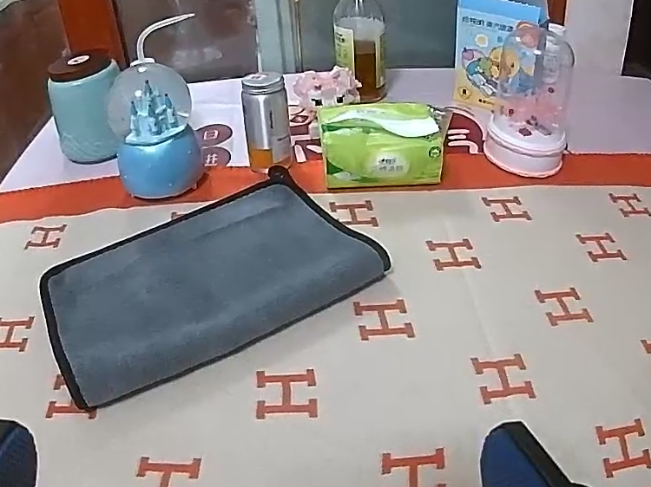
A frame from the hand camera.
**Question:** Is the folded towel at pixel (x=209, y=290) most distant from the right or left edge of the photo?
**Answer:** right

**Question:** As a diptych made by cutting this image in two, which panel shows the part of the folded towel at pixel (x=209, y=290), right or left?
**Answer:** left

